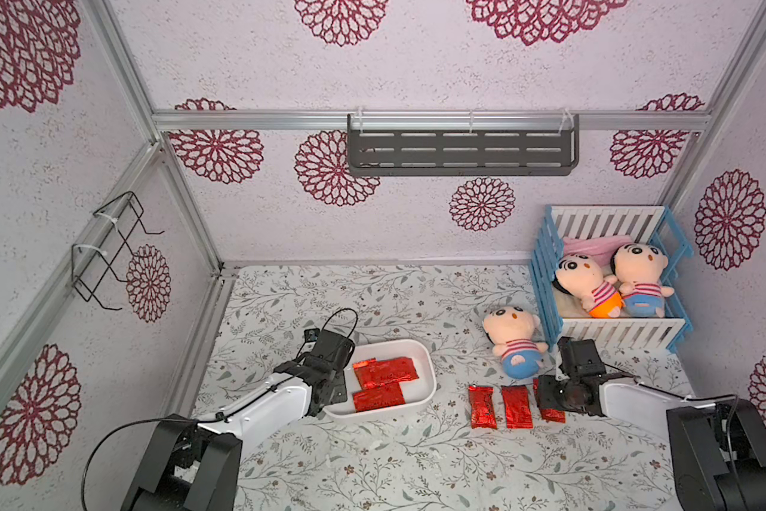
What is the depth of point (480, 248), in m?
1.27
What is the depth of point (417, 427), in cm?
93.4
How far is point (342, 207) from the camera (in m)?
1.15
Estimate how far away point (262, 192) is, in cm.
110.9
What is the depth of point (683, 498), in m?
0.51
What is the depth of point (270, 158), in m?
1.03
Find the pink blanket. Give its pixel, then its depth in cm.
(601, 250), 111.7 cm
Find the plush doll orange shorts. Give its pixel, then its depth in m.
(582, 277), 1.030 m
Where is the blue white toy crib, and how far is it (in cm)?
(605, 277), 105.3 cm
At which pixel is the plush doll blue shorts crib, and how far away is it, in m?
(639, 268), 1.020 m
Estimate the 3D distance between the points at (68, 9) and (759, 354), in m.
1.38
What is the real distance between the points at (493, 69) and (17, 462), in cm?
104.9
